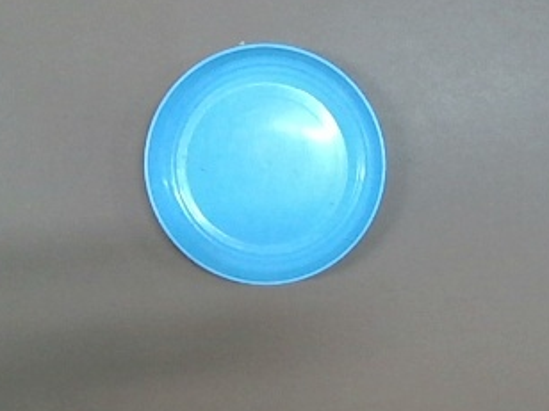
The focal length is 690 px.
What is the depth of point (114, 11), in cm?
57.6
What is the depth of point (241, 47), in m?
0.561
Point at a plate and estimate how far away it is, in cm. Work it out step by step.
Location: (264, 153)
Edges: (145, 164), (384, 164)
Apparent size = 384 − 145 = 239 px
True size ≈ 19.6 cm
Distance from the camera = focal length × true size ÷ apparent size = 690 × 19.6 ÷ 239 = 56.6 cm
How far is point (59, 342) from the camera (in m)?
0.599
